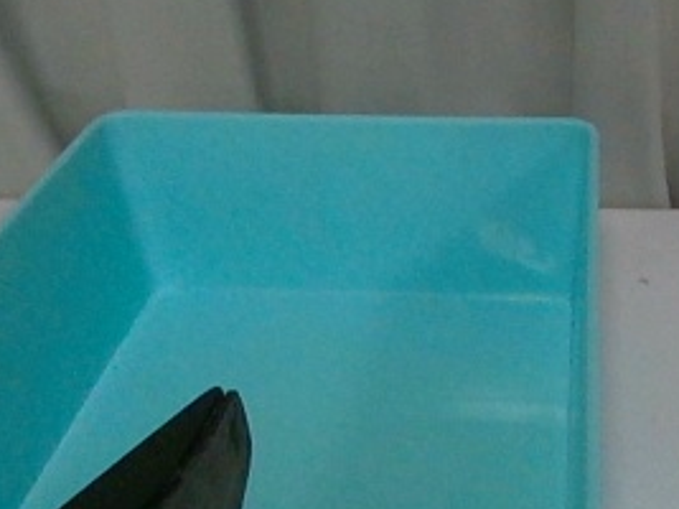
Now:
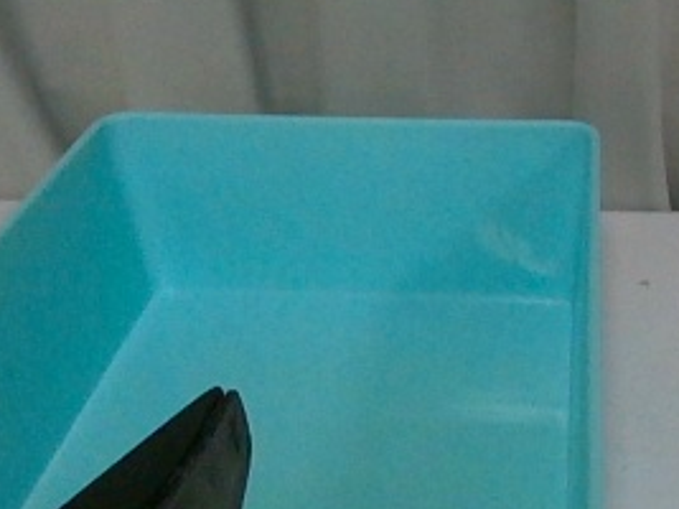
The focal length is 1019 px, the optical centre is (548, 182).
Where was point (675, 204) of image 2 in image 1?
[674, 202]
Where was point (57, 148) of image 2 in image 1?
[55, 147]
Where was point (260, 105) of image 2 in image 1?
[259, 104]
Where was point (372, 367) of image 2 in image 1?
[371, 366]
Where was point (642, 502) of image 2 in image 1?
[641, 500]
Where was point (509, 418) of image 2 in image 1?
[509, 416]
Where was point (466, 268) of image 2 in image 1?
[465, 266]
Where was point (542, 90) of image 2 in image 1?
[542, 88]
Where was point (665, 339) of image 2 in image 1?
[664, 337]
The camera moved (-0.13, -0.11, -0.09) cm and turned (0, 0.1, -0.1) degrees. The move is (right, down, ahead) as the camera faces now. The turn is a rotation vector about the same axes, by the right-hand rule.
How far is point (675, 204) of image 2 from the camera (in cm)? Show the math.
Match in image 1: (674, 202)
Lens distortion: small
Without the rotation = (674, 202) rotated by (0, -0.1, 0.1) degrees = (672, 202)
Parallax in x = 672 − 675 = -3 px, too small to triangulate
Depth by eye ≈ 58.4 cm
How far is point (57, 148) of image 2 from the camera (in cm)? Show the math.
Match in image 1: (55, 147)
Lens distortion: small
Without the rotation = (55, 147) rotated by (0, -0.1, 0.1) degrees = (53, 146)
Parallax in x = 53 − 57 = -4 px, too small to triangulate
Depth by eye ≈ 56.2 cm
